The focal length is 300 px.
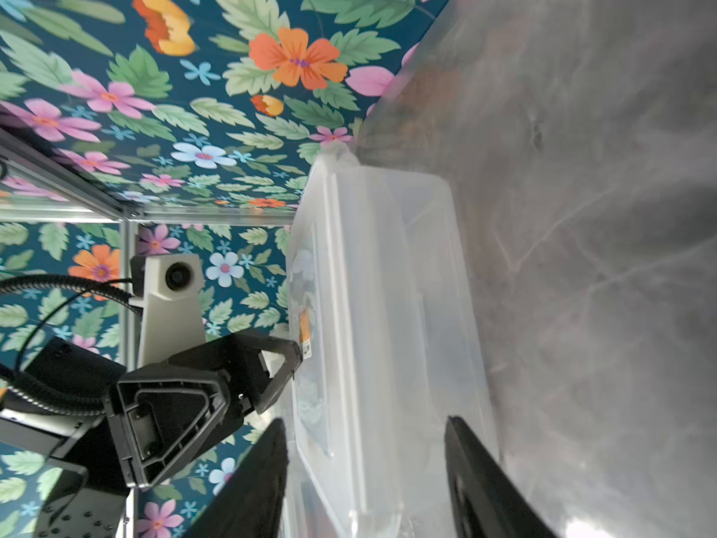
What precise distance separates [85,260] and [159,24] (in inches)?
28.00

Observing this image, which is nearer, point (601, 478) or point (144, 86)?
point (601, 478)

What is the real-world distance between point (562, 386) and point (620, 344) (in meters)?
0.028

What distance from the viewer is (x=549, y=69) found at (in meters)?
0.122

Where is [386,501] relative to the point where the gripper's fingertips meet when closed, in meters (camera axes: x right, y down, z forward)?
(0.011, 0.035, 0.022)

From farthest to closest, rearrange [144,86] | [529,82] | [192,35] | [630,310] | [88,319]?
[88,319]
[144,86]
[192,35]
[529,82]
[630,310]

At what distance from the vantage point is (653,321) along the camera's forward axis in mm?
93

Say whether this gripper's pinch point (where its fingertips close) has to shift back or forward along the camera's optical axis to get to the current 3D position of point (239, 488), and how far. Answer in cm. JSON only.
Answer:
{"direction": "back", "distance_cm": 2.5}

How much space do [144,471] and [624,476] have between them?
0.230 metres

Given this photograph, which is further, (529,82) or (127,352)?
(127,352)

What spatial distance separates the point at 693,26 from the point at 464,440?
0.124 metres

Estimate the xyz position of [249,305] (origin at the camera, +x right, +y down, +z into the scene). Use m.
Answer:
(-0.298, 0.091, 0.827)

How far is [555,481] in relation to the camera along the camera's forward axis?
0.124 meters

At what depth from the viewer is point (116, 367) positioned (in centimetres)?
25.9

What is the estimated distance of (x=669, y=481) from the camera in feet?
0.298

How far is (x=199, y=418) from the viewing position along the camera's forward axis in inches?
6.89

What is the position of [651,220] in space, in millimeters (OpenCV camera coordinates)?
(90, -14, 93)

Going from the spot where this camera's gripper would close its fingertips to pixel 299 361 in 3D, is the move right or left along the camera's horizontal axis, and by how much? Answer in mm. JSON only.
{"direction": "left", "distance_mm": 42}

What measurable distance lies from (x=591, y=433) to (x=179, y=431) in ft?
0.680

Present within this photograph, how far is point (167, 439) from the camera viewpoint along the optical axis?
0.182 metres

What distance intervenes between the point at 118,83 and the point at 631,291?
41.0 centimetres

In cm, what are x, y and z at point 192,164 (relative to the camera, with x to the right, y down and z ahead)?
(-26.6, -15.7, 47.6)

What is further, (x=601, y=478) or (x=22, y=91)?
(x=22, y=91)

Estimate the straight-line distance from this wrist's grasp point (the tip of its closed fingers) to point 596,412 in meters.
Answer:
0.086

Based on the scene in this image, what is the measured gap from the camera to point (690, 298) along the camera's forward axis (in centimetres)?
8.5

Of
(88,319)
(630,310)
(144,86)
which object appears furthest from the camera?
(88,319)

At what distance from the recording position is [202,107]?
32.8 centimetres
